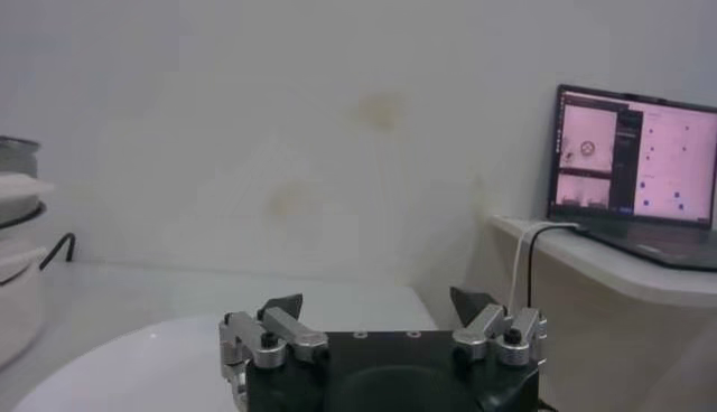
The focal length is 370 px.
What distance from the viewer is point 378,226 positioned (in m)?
0.692

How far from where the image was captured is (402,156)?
676 millimetres

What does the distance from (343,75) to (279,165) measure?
0.192 meters

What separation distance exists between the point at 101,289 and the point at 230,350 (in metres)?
0.507

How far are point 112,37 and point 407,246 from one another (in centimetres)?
61.7

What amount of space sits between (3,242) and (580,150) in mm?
834

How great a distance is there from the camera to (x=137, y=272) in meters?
0.622

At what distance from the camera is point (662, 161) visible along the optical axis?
708 mm

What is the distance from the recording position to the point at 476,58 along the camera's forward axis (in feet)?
2.176

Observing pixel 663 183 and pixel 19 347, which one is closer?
pixel 19 347

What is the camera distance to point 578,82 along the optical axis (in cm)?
69.1

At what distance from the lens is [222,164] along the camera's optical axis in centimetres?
64.4

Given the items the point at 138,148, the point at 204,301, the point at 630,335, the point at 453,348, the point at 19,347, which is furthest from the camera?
the point at 630,335

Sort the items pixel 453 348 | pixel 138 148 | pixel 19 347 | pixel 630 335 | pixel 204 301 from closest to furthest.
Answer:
pixel 453 348, pixel 19 347, pixel 204 301, pixel 138 148, pixel 630 335

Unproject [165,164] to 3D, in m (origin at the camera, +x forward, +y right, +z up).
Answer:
(0.634, -0.339, 0.084)

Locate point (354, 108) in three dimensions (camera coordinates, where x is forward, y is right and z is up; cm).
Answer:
(65.3, -1.2, 18.5)

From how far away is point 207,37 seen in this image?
0.611 meters

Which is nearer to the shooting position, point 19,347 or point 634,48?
point 19,347

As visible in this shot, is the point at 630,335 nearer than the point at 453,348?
No

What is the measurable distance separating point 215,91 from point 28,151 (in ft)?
1.001

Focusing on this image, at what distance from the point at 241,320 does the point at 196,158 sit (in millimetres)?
539

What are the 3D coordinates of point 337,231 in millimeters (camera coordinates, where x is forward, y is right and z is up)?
(684, -44, -34)

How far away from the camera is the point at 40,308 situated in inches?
16.16
